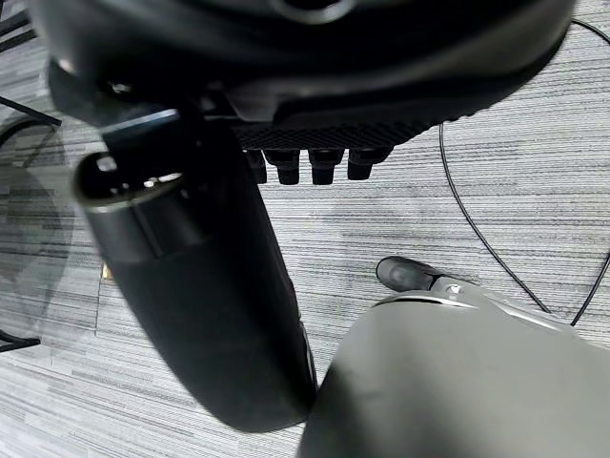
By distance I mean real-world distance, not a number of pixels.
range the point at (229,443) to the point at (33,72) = 146.8 cm.
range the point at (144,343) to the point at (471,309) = 86.1 cm.
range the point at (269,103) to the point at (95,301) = 102.0 cm.
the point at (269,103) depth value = 5.6 cm.
